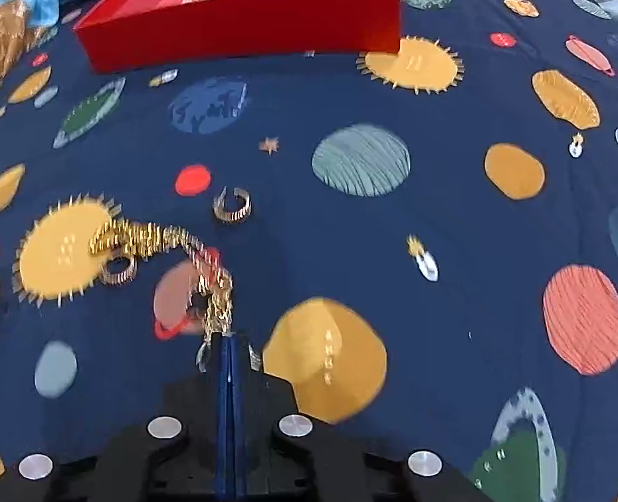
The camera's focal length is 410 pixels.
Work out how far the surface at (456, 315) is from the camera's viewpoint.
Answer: 15.4 centimeters, roughly.
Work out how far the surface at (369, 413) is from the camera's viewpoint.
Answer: 13.7 centimeters, roughly.
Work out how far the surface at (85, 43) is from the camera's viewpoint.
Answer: 25.6 centimeters, roughly.
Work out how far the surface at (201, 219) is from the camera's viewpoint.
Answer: 19.2 centimeters, roughly.
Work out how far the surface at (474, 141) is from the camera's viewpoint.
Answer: 20.2 centimeters, roughly.
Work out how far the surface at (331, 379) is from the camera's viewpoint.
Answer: 14.6 centimeters, roughly.
